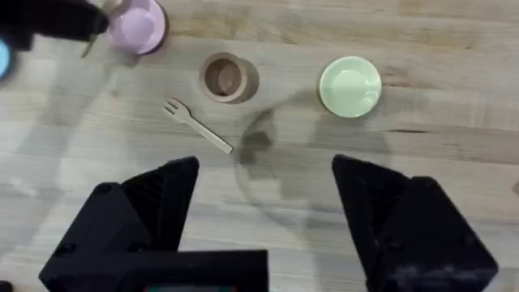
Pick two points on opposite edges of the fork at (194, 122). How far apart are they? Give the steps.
Real size ≈ 11.5 cm
Opposite edges: (166, 102), (232, 150)
Size in pixels = √((232 − 166)² + (150 − 102)²) = 82 px
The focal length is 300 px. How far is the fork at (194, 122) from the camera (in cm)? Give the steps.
Depth = focal length × real size ÷ size in pixels = 300 × 11.5 ÷ 82 = 42.1 cm
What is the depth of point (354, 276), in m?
0.422
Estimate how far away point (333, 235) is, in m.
0.418
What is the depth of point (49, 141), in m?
0.428
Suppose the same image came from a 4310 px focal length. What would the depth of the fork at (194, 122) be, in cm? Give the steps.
Depth = focal length × real size ÷ size in pixels = 4310 × 11.5 ÷ 82 = 604.5 cm
